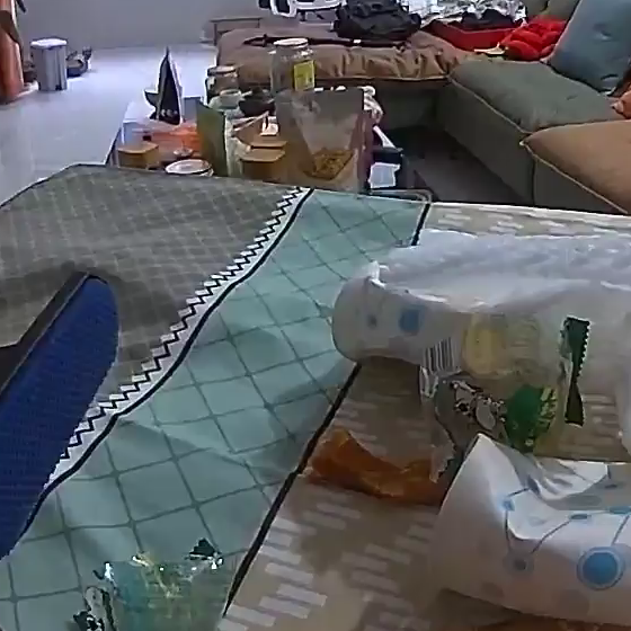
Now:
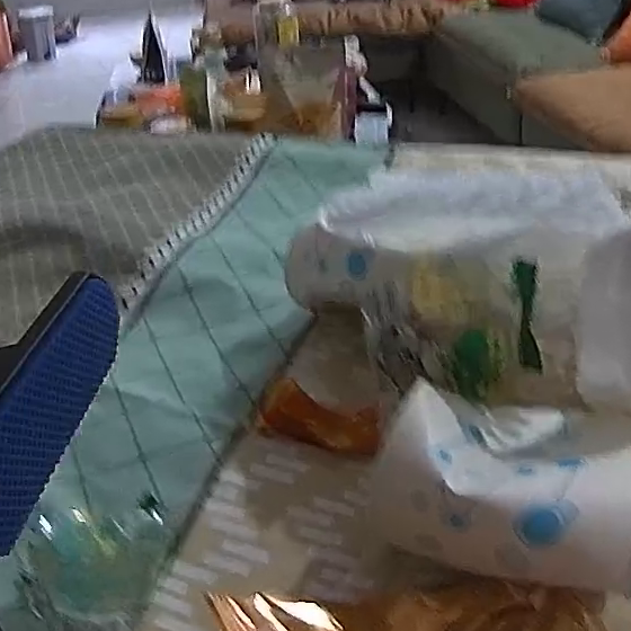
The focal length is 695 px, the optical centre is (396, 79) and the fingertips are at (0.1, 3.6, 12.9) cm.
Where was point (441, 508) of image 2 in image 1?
[505, 555]
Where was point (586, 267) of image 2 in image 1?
out of view
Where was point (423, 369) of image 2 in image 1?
[477, 422]
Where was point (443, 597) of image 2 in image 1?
out of view
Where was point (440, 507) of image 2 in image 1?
[503, 554]
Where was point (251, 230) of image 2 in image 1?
[289, 279]
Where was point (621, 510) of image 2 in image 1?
out of view
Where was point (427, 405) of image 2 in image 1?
[488, 457]
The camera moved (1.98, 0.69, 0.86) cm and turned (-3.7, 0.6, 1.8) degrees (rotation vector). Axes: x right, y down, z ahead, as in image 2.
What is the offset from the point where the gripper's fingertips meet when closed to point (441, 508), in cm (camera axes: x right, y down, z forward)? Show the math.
Match in image 1: (505, 555)
Lens distortion: too large to triangulate
Depth ≈ 14.9 cm
Right of the camera ≈ 1.1 cm
Down from the camera ≈ 10.7 cm
Offset = (right, down, depth) − fingertips = (1.1, 10.7, 14.9) − (0.1, 3.6, 12.9) = (1.0, 7.1, 2.0) cm
Between the fingers? no
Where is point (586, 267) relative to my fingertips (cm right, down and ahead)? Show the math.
Match in image 1: out of view, so can't triangulate
Depth ≈ 19.7 cm
Right of the camera ≈ 5.7 cm
Down from the camera ≈ 5.6 cm
Offset = (right, down, depth) − fingertips = (5.7, 5.6, 19.7) − (0.1, 3.6, 12.9) = (5.6, 2.0, 6.8) cm
Between the fingers? no
